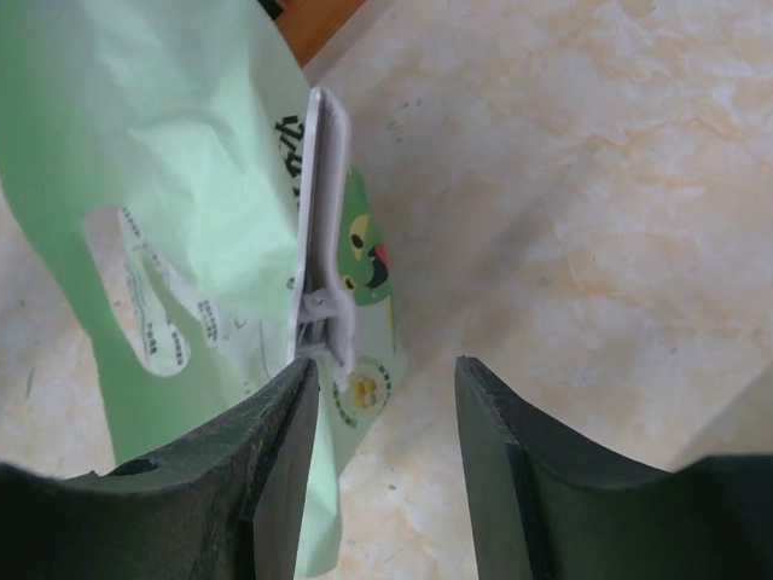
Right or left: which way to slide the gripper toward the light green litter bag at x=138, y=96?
left
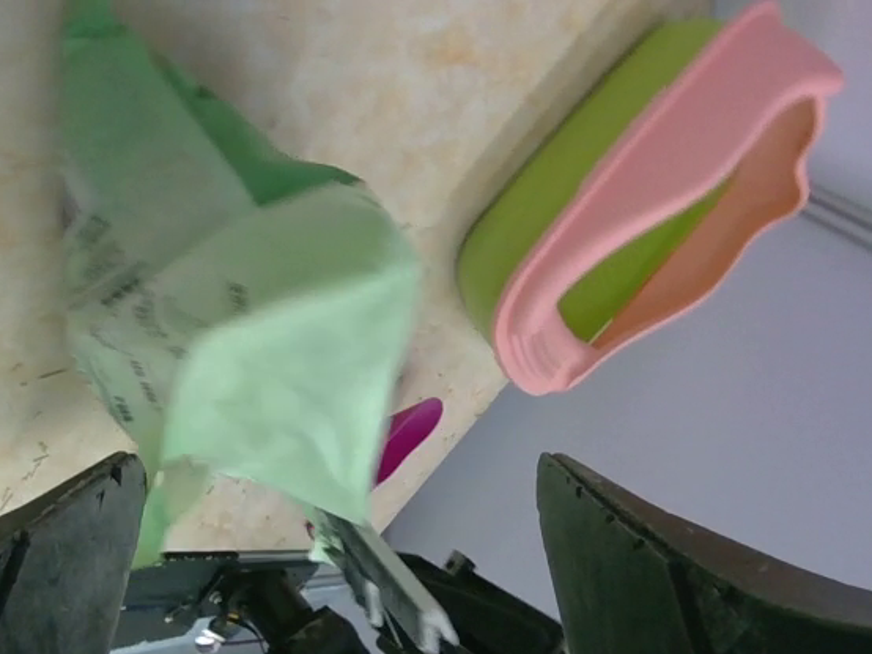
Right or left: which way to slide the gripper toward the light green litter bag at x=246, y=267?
left
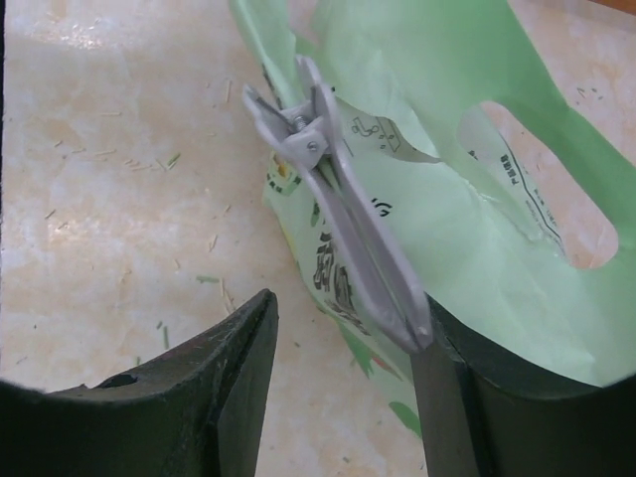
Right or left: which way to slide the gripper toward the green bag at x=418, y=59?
right
